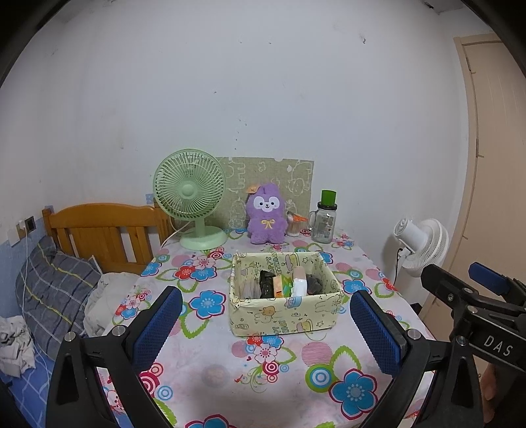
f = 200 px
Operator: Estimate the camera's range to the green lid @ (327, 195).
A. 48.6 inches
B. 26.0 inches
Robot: B
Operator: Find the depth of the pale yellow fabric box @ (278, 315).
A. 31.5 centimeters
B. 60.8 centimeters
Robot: A
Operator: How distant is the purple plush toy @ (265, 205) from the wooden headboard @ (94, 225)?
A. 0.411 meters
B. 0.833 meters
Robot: B
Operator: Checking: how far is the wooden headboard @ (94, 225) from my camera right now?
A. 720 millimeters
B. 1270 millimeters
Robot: A
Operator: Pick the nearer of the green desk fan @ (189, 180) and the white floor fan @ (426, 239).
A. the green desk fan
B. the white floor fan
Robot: A
